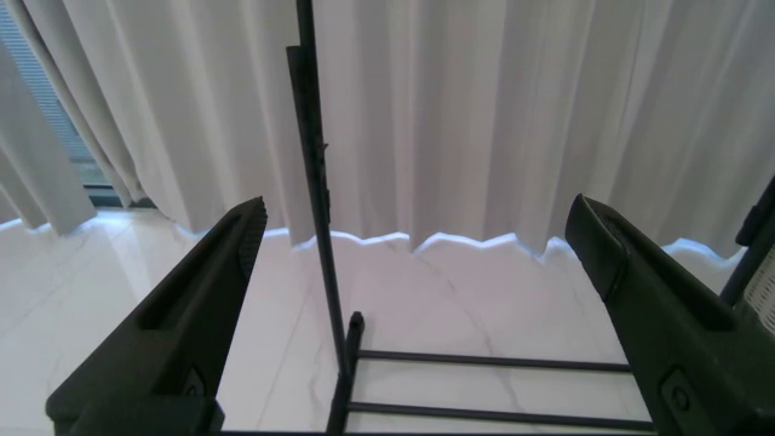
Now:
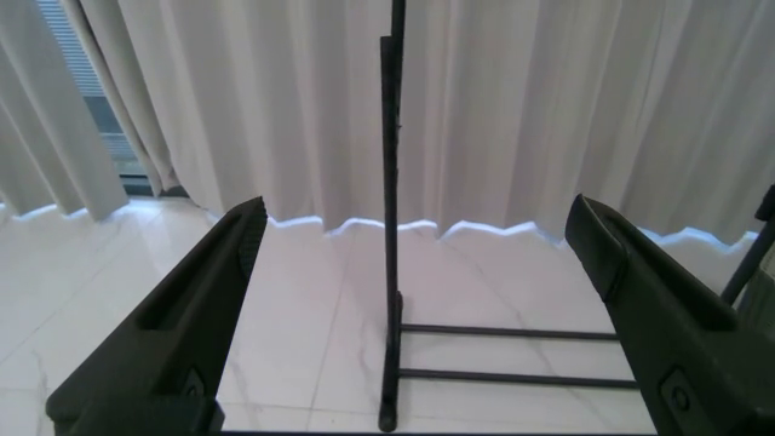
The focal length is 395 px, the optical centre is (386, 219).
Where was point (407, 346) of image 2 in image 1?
[362, 376]
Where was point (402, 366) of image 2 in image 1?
[354, 399]
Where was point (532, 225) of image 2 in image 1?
[512, 238]
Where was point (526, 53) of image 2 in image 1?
[495, 55]
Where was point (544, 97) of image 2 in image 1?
[518, 102]
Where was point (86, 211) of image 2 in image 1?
[50, 225]
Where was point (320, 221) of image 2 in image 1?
[287, 233]
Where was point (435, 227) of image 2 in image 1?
[408, 239]
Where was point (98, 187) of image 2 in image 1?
[62, 200]
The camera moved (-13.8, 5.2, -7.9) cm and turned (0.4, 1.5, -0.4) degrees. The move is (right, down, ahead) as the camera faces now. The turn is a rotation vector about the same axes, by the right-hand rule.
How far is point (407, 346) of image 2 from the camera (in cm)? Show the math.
In image 1: (362, 376)
Lens distortion: small
With the camera's turn undone = (362, 376) rotated by (-0.4, -1.5, 0.4) degrees = (350, 379)
Parallax in x = 350 - 407 = -57 px
Pixels from centre = 350 - 386 = -36 px
Depth = (focal length * move right - pixels from centre * move ahead) / parallax = (395 * (-13.8) - (-36) * (-7.9)) / (-57) = (-5451 - 284.4) / (-57) = -5735.4 / (-57) = 100.6 cm
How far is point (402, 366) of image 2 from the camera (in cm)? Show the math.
In image 1: (354, 399)
Lens distortion: small
With the camera's turn undone = (354, 399) rotated by (-0.4, -1.5, 0.4) degrees = (342, 403)
Parallax in x = 342 - 402 = -60 px
Pixels from centre = 342 - 386 = -44 px
Depth = (focal length * move right - pixels from centre * move ahead) / parallax = (395 * (-13.8) - (-44) * (-7.9)) / (-60) = (-5451 - 347.6) / (-60) = -5798.6 / (-60) = 96.6 cm
